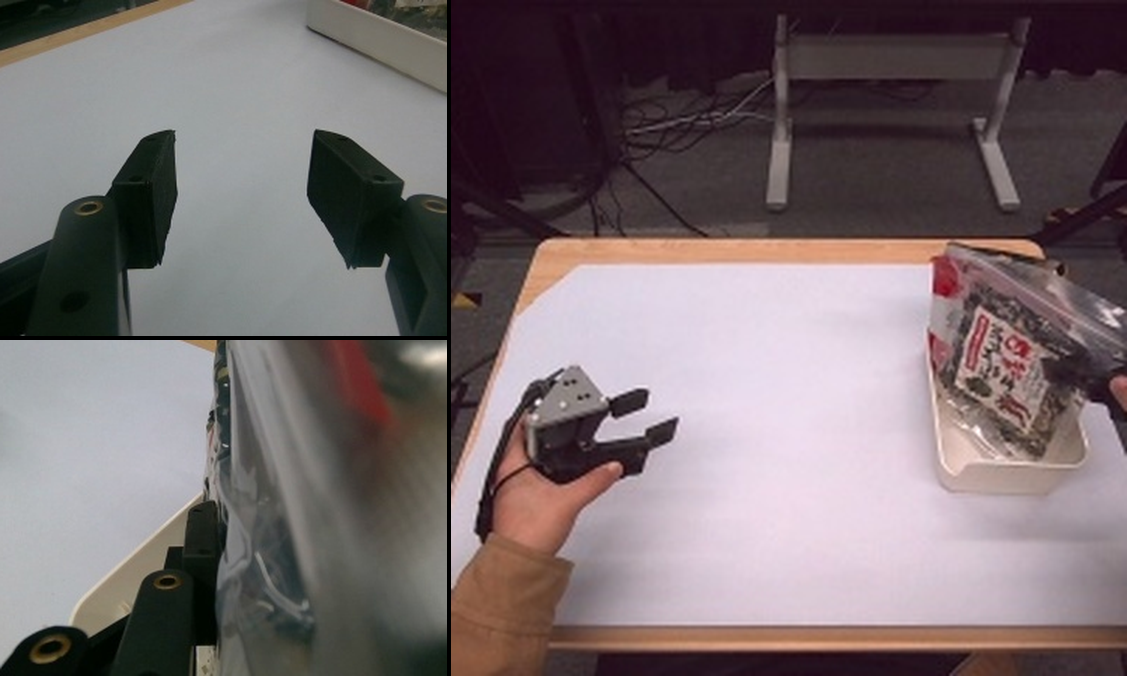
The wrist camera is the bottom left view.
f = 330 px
- How far apart are the spot at (87, 625) and the spot at (152, 376) in real space, point to point (mm)? Digits only.
= 346
- What's the distance to the spot at (4, 515) from the camera position (mm)? Digits only.
= 316
- I need to know which of the spot at (24, 670) and the spot at (82, 473) is farther from the camera.
= spot at (82, 473)
- If I'm looking through this camera, how far away is the spot at (135, 563) (mm)? Digits only.
= 232
- Can you tell if the spot at (152, 376) is closer to the camera than the spot at (89, 515)?
= no
- Please report the distance between the lens and the spot at (87, 625). (Unit: mm) Digits only.
= 219
